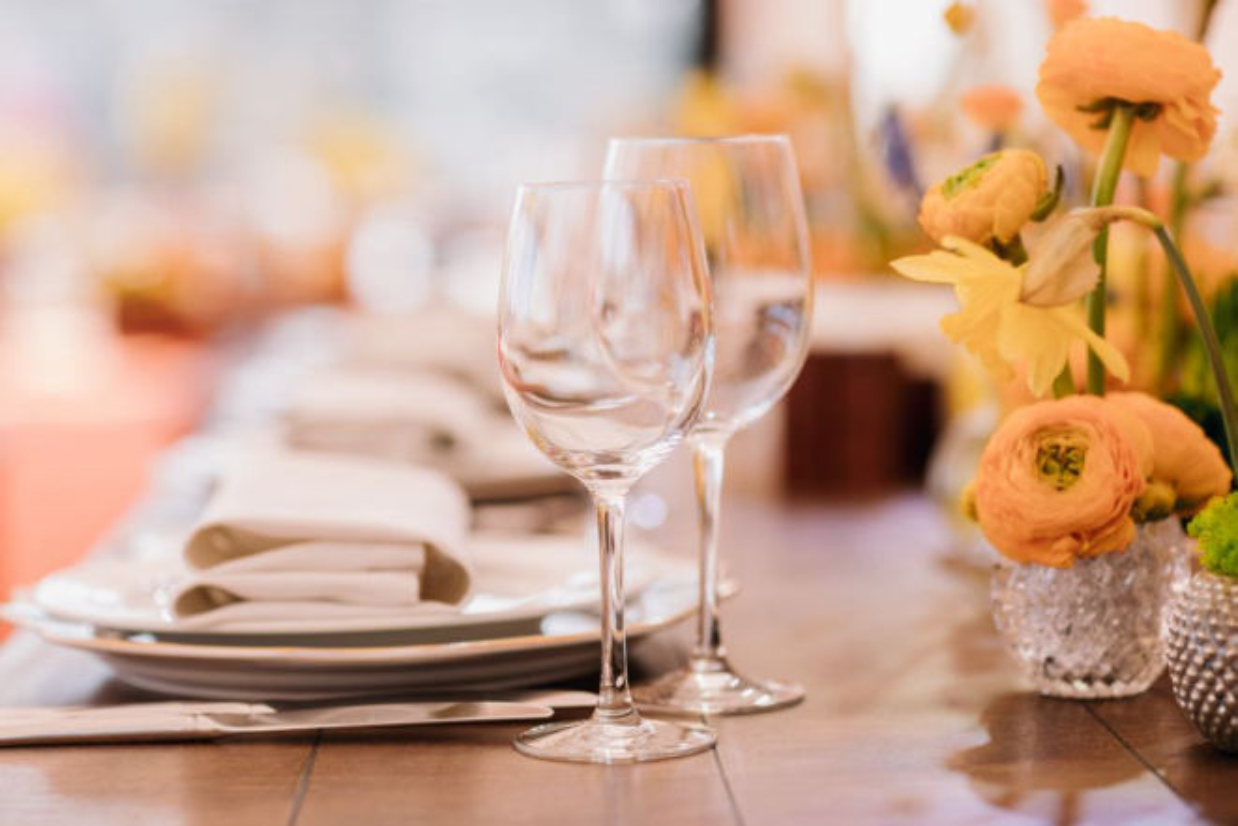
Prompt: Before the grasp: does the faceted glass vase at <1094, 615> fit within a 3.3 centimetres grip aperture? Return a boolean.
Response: False

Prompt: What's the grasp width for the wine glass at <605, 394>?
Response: 7.0 centimetres

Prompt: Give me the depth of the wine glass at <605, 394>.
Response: 91.5 centimetres

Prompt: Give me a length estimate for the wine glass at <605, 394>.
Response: 19.7 centimetres

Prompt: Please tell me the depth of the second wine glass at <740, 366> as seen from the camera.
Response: 104.0 centimetres

